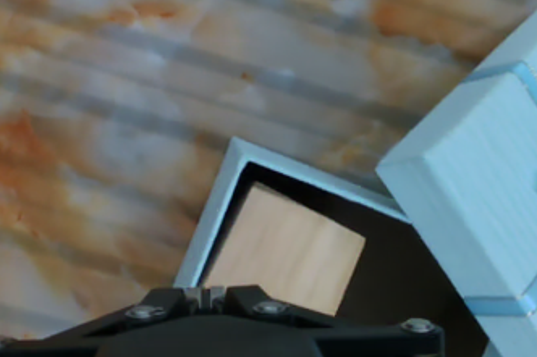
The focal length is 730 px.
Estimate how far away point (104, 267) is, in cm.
39.0
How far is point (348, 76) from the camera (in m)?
0.388
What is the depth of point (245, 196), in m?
0.331
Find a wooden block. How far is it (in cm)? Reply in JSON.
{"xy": [290, 252], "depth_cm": 32.9}
